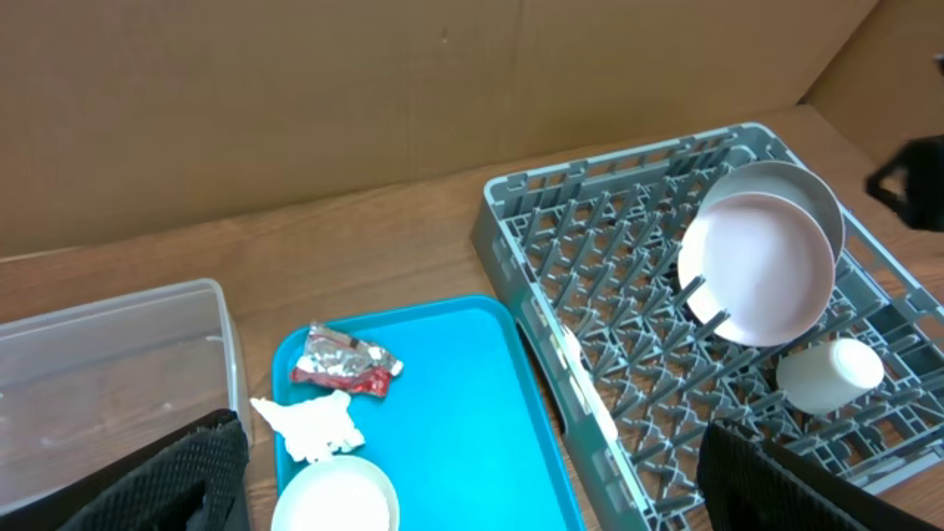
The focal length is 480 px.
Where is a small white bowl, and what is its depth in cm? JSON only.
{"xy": [337, 499], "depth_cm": 49.6}
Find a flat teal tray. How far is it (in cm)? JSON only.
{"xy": [444, 385], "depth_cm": 58.7}
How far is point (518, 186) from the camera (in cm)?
66.3
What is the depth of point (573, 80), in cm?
70.5
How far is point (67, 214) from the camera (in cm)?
61.0
